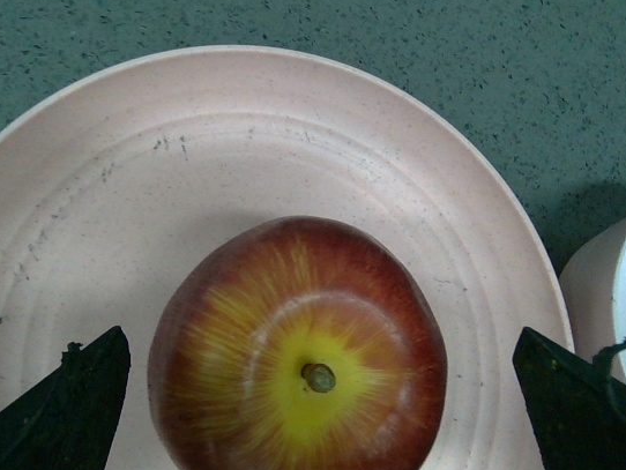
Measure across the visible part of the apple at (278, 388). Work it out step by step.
Physical size ≈ 6.8 cm
Edge pixels: (170, 452), (425, 302)
Size in the image = √((425 - 170)² + (452 - 302)²) = 296 px
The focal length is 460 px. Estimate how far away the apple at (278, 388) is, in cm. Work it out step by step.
Depth = focal length · physical size / size in the image = 460 · 6.8 / 296 = 10.6 cm
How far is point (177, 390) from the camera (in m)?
0.099
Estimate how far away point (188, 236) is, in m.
0.172
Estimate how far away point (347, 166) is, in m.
0.186
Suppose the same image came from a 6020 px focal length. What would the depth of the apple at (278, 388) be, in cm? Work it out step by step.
Depth = focal length · physical size / size in the image = 6020 · 6.8 / 296 = 138.3 cm
